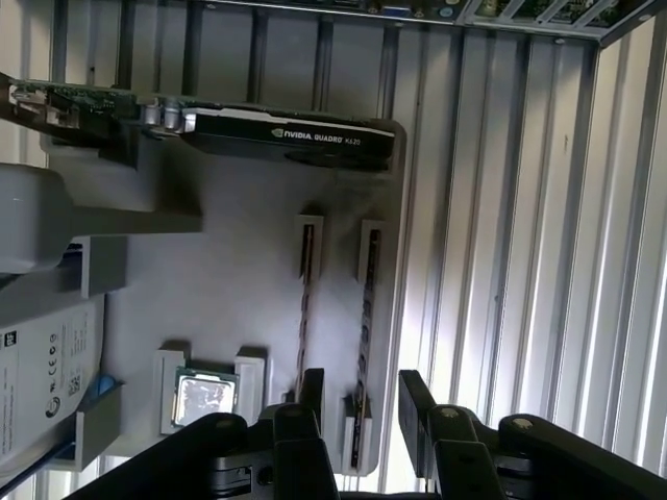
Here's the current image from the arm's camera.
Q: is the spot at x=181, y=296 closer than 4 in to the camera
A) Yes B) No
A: B
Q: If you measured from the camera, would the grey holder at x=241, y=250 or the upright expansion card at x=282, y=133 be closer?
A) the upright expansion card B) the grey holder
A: A
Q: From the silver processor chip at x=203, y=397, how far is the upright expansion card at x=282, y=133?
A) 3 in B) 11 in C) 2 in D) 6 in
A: D
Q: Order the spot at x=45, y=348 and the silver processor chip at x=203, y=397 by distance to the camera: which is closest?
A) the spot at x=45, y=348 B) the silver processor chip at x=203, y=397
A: A
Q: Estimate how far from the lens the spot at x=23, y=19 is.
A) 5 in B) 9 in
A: B
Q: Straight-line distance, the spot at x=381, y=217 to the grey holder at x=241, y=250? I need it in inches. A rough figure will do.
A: 3 in
